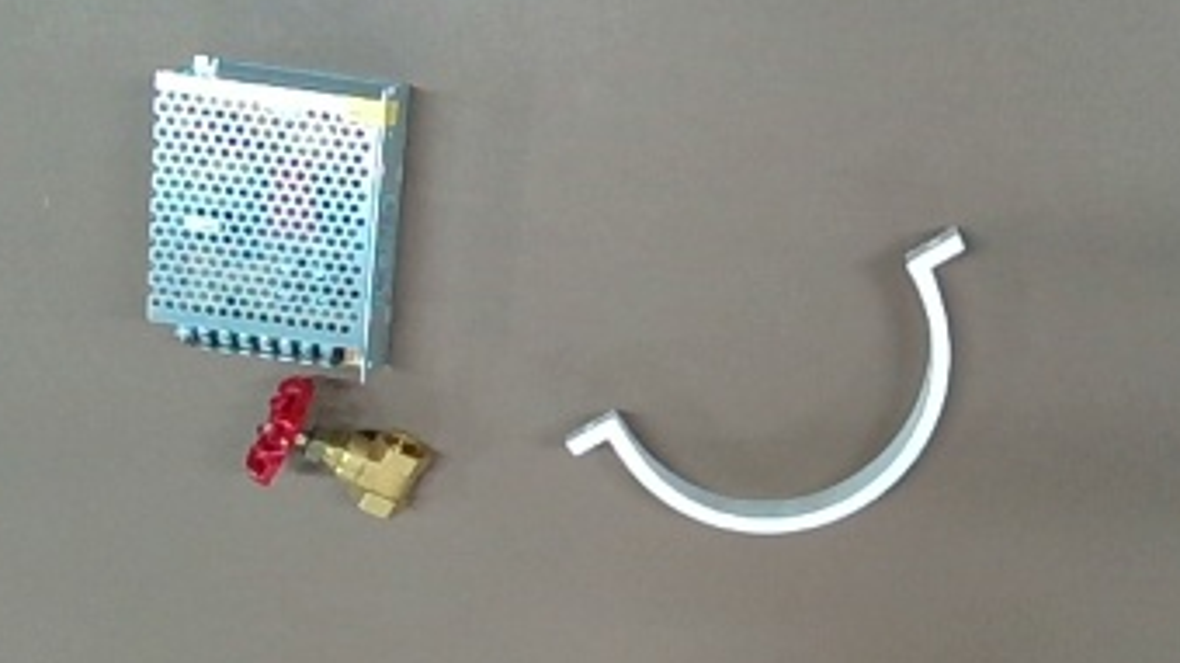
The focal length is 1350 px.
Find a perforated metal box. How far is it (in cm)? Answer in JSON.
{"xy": [275, 206], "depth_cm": 57.7}
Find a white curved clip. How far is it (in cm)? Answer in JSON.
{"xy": [761, 518], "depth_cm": 61.6}
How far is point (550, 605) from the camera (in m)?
0.652
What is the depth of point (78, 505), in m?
0.649
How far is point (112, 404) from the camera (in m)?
0.637
